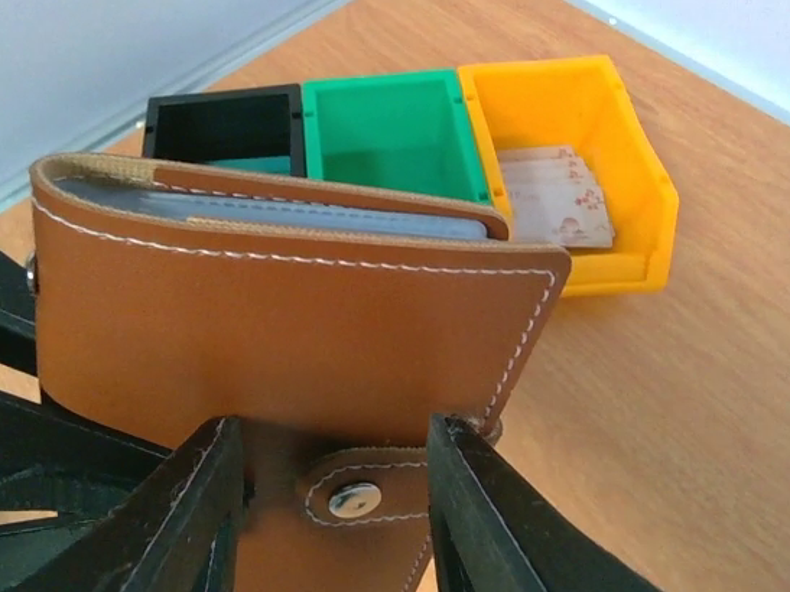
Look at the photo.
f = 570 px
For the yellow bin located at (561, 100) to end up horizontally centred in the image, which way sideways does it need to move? Left
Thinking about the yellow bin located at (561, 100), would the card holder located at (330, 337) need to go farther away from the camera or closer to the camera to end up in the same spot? Farther
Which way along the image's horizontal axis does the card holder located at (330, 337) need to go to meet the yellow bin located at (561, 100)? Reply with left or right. Right
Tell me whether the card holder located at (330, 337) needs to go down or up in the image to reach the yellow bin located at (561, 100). Up
